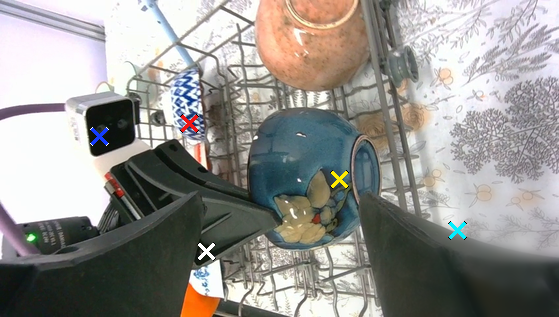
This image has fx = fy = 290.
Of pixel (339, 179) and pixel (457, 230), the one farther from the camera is pixel (457, 230).
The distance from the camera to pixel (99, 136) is 22 cm.
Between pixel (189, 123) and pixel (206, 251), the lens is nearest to pixel (206, 251).
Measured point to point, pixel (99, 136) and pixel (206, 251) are 12 cm apart.
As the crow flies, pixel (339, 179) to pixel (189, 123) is 28 cm.
